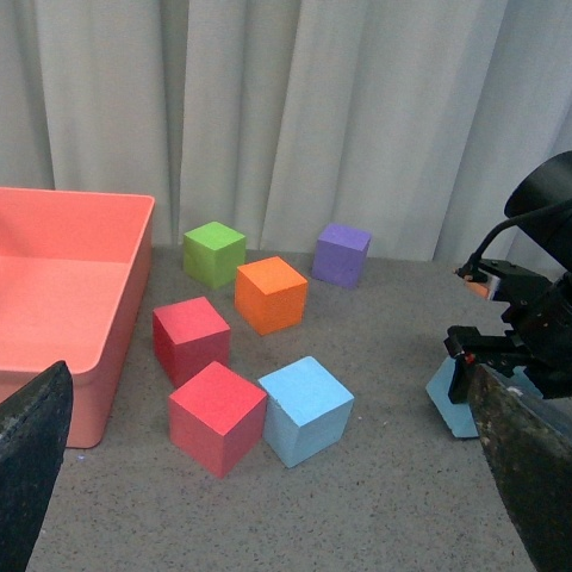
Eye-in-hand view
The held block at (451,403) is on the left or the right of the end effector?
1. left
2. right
2. right

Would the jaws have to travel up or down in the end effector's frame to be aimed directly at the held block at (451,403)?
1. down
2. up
1. down

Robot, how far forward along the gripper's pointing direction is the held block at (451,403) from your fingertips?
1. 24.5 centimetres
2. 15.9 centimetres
1. 24.5 centimetres

